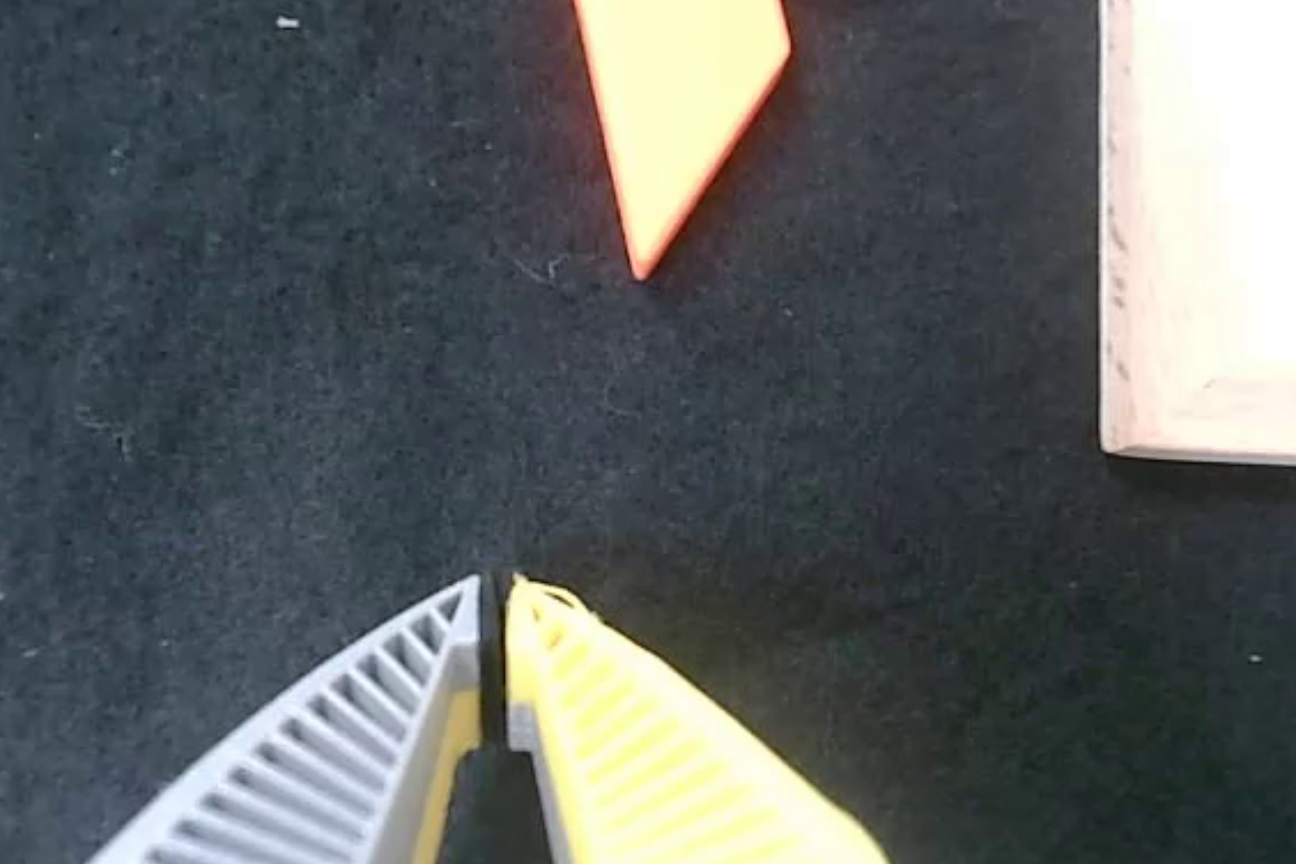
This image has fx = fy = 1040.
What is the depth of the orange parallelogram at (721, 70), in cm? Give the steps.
True size ≈ 2.4 cm
Opposite edges: (596, 96), (790, 56)
Apparent size = √((790 - 596)² + (96 - 56)²) = 198 px
Distance = focal length · true size / apparent size = 1040 · 2.4 / 198 = 12.6 cm
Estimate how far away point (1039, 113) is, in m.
0.135
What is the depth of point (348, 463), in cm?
13.6
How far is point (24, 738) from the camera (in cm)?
13.4
